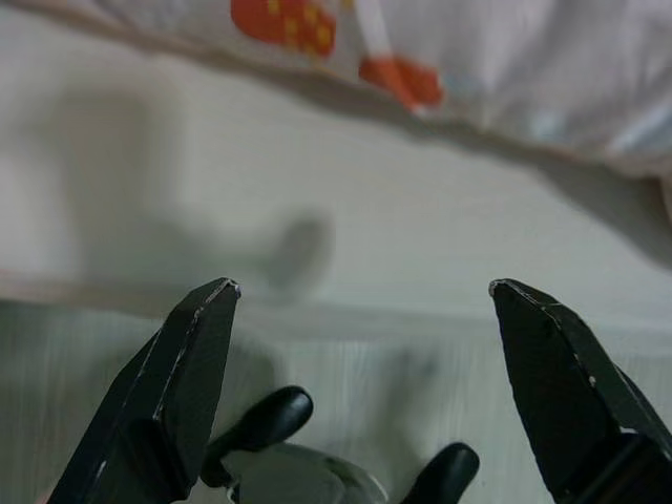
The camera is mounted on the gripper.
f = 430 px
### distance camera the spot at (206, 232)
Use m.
approximately 0.238 meters

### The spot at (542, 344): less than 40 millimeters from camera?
no

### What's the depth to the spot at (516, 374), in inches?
approximately 3.8 inches

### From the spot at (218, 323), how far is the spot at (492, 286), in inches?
approximately 2.8 inches

